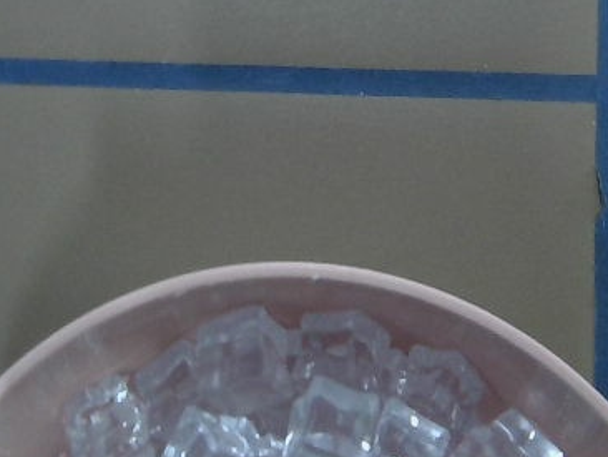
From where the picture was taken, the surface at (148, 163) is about 28 cm away.
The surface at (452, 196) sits 28 cm from the camera.
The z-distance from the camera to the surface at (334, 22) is 28 cm.
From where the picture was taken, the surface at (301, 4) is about 28 cm away.
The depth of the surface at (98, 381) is 23 cm.
